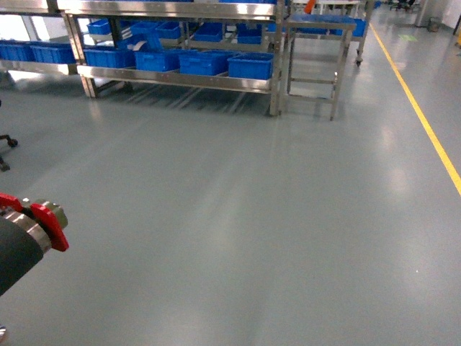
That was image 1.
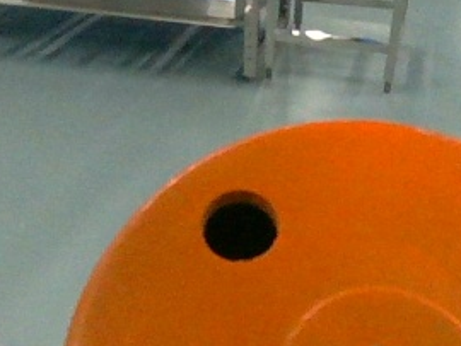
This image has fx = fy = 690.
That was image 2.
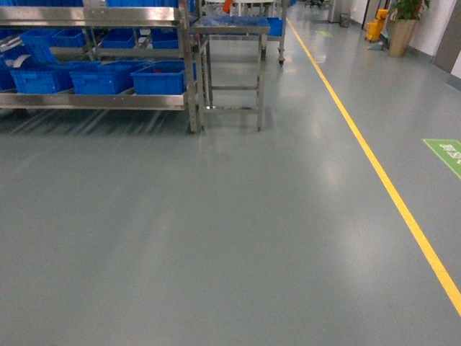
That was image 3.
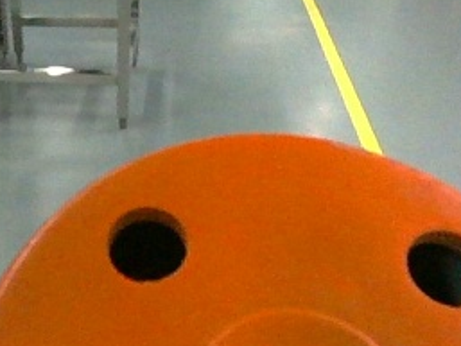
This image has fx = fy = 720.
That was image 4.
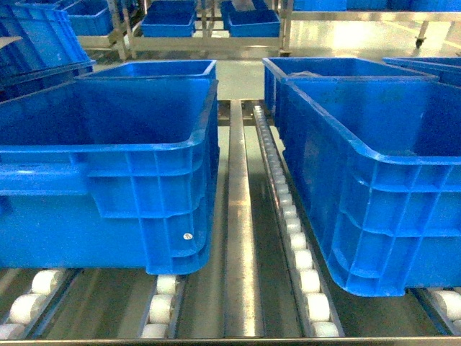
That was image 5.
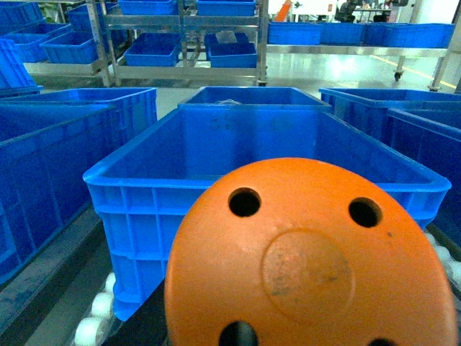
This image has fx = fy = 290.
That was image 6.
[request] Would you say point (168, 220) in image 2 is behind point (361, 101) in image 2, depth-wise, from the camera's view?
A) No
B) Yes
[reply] A)
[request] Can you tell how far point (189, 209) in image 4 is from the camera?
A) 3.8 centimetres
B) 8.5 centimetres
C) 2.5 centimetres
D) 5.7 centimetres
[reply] B)
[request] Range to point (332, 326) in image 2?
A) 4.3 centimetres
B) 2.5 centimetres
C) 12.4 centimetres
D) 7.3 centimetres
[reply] D)
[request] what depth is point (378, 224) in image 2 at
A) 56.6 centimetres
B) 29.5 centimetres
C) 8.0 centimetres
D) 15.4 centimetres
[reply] C)
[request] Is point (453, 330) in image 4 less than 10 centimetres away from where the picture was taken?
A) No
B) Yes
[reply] B)
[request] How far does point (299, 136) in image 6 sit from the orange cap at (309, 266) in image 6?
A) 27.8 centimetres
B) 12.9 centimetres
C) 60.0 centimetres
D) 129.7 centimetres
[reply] C)
